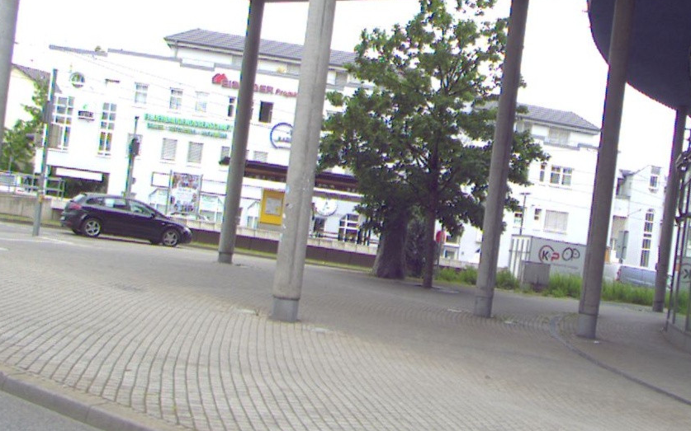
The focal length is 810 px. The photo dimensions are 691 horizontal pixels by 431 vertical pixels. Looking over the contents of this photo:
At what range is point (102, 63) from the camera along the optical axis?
55062 millimetres

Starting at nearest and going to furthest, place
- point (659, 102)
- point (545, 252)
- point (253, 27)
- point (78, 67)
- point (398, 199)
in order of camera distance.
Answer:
1. point (253, 27)
2. point (398, 199)
3. point (659, 102)
4. point (545, 252)
5. point (78, 67)

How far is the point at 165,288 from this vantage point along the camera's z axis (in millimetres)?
14028

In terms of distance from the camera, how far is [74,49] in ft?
180

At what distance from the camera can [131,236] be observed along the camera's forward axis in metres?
27.7

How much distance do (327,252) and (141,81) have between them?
75.2ft

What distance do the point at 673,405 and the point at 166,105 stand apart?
1936 inches

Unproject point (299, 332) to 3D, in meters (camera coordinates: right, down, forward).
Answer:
(-0.60, 1.52, 11.00)

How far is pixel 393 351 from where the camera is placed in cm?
1048

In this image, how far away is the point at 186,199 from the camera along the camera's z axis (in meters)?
39.1

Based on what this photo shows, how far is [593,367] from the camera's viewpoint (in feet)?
39.1

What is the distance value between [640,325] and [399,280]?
808cm

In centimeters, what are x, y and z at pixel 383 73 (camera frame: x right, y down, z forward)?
(118, -411, 2464)

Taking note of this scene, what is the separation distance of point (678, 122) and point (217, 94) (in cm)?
3436

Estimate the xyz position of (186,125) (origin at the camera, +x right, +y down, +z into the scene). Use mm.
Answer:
(-10343, -5715, 55002)

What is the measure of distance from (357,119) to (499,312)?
7477mm

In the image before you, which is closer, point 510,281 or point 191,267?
point 191,267

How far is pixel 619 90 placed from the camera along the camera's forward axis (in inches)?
628

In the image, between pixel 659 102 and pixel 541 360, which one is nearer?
pixel 541 360

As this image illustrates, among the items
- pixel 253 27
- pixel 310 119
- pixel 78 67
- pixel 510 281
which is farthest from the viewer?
pixel 78 67

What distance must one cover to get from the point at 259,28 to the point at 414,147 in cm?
543

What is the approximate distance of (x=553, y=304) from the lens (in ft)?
81.6

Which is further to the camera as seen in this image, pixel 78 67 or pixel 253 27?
pixel 78 67
